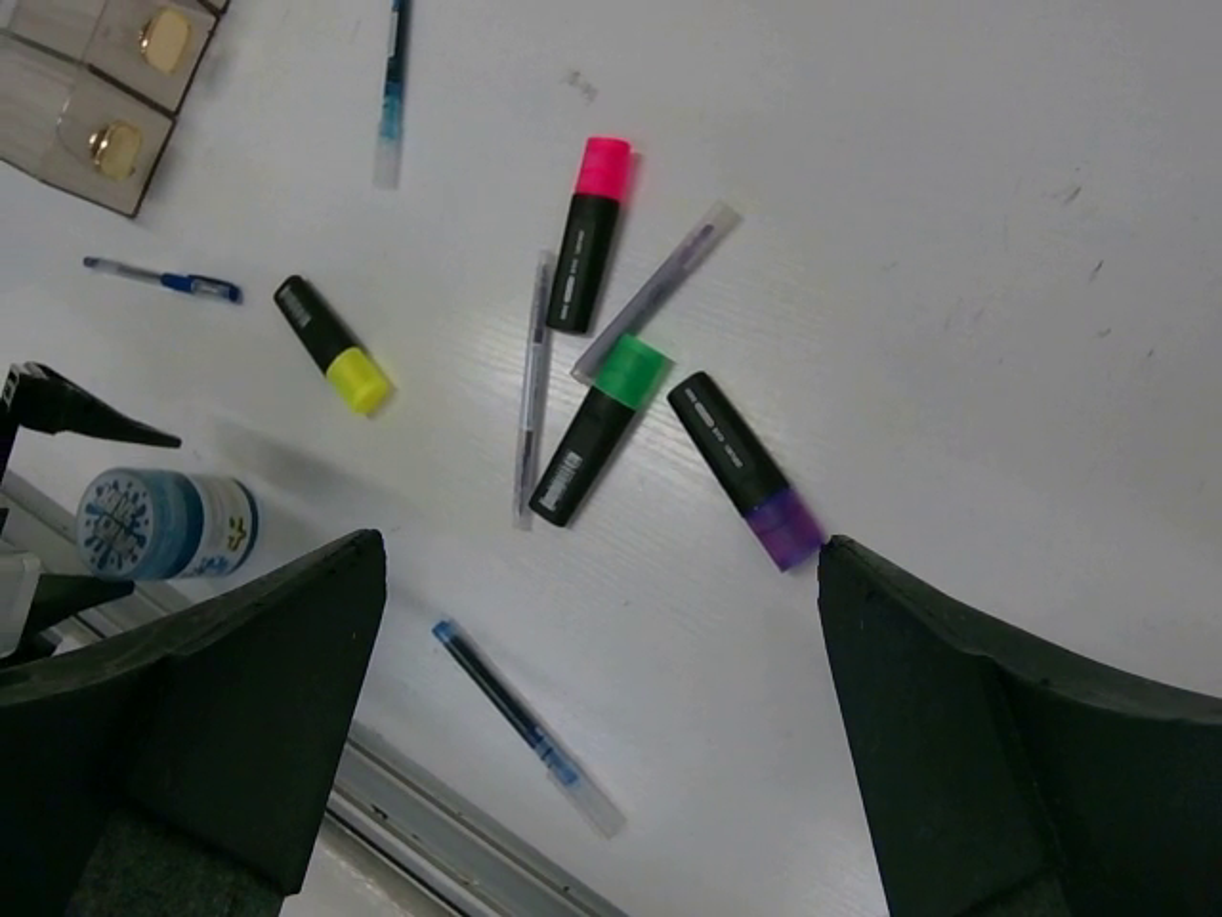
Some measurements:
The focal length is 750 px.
measured distance the pink cap @ (604, 172) to the yellow-capped highlighter @ (333, 344) (metres):
0.19
the purple cap @ (783, 524) width, estimated (metres):
0.03
the yellow-capped highlighter @ (333, 344) distance from lens (metres):
0.44
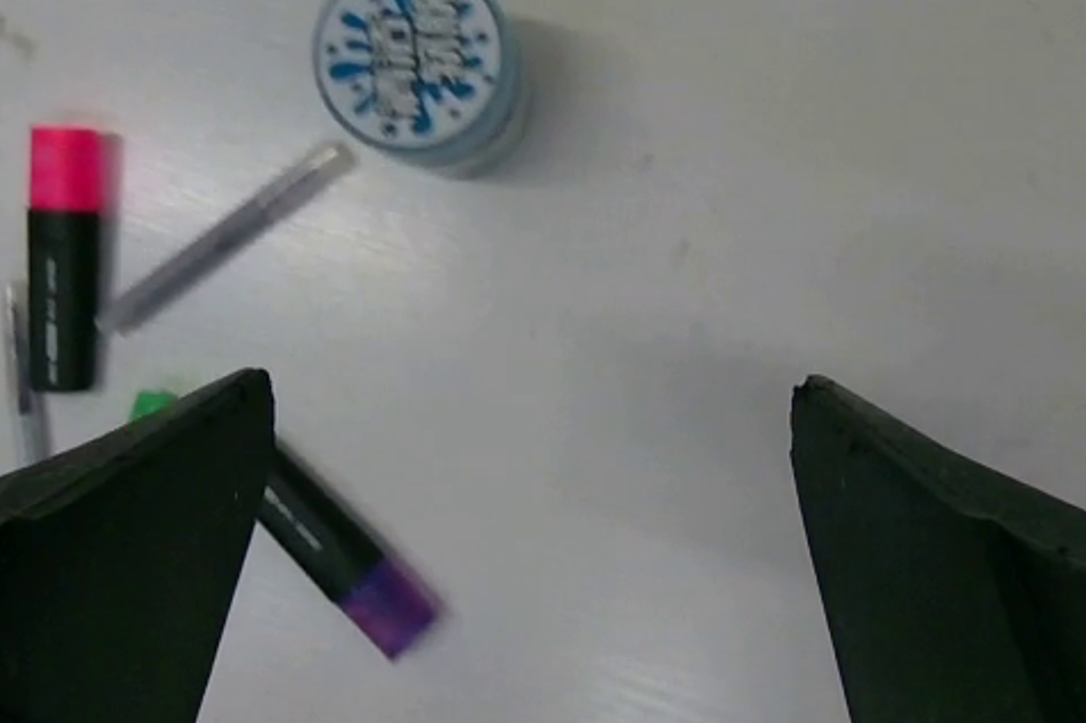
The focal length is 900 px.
measured distance the purple cap @ (388, 605) to the pink cap @ (69, 165) (metres):
0.21
the pink cap @ (69, 165) distance from lens (metres):
0.35
